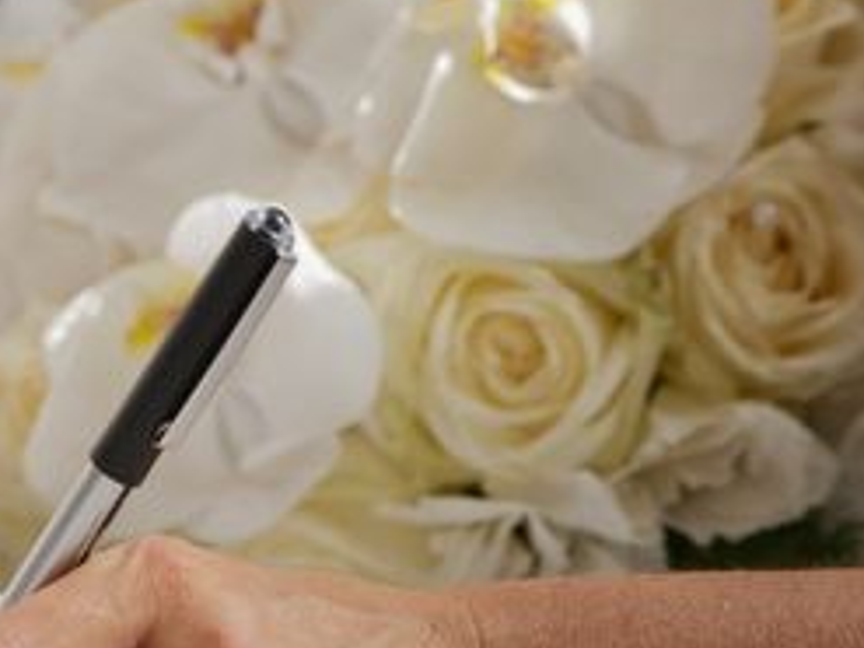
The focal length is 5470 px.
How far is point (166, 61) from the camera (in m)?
1.032
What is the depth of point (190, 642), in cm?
90.6
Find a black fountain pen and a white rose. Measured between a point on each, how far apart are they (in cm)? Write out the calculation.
Black fountain pen: pixel (152, 418), depth: about 93.1 cm
White rose: pixel (512, 355), depth: about 100.8 cm
Gap across the image: about 7.2 cm
Depth gap = 100.8 - 93.1 = 7.7 cm
Distance = sqrt(gap across the image^2 + depth gap^2) = sqrt(7.2^2 + 7.7^2) = 10.5 cm
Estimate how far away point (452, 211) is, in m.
1.010
